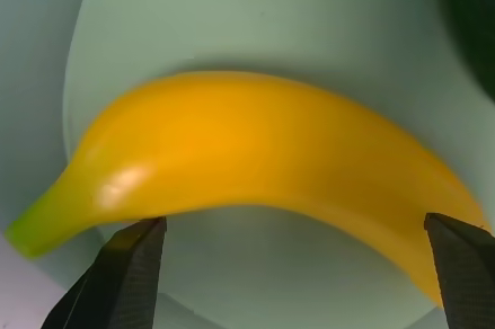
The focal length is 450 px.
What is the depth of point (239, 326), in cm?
14.8
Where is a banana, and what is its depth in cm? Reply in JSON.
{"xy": [192, 141], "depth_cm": 11.2}
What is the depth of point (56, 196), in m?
0.114
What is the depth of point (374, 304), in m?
0.155
